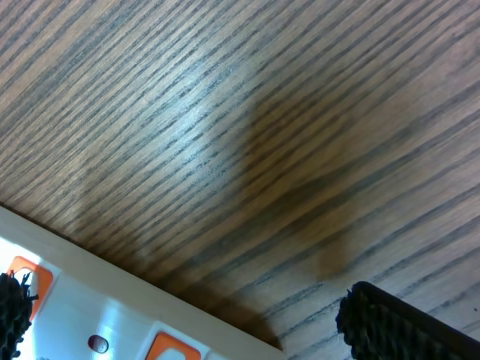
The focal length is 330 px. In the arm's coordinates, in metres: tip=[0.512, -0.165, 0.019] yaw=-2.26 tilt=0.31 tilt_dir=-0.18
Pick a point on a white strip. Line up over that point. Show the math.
White strip: pixel (106, 299)
Going straight down, the gripper lands at: (202, 266)
Gap right in the image ~ -0.027 m
Gap up in the image ~ -0.004 m
Image right, in the arm's axes = (cos(yaw), sin(yaw)) = (cos(-2.26), sin(-2.26)) = (-0.636, -0.772)
Image up, in the arm's axes = (-sin(yaw), cos(yaw)) = (0.772, -0.636)
Move = gap right * image right + gap up * image up = -0.027 * (-0.636, -0.772) + (-0.004) * (0.772, -0.636) = (0.014, 0.023) m
New position = tip + move = (0.512, -0.165) + (0.014, 0.023) = (0.526, -0.142) m
Distance to move = sqrt(0.014**2 + 0.023**2) = 0.027 m
Lined up before the move (within 0.02 m)? 0.027 >= 0.02, so no
